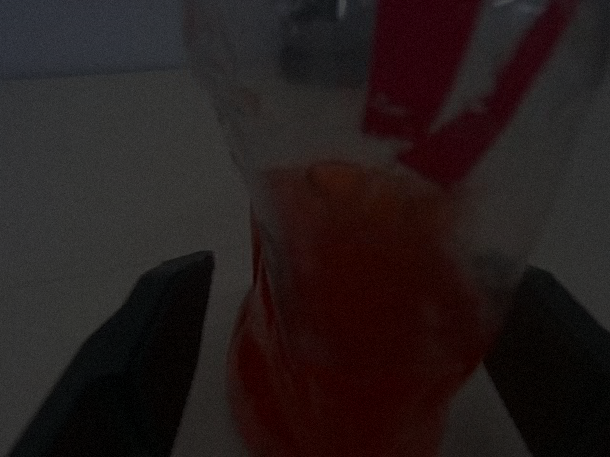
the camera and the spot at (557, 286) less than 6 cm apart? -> No
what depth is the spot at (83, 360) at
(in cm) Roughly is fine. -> 6
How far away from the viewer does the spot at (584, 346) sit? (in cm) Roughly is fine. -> 6
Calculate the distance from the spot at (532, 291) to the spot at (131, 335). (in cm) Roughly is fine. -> 8
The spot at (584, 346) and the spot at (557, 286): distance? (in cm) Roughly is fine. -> 2
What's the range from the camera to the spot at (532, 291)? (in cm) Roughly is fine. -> 7
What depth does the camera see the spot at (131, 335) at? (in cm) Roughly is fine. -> 6
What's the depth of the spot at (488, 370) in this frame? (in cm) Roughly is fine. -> 9
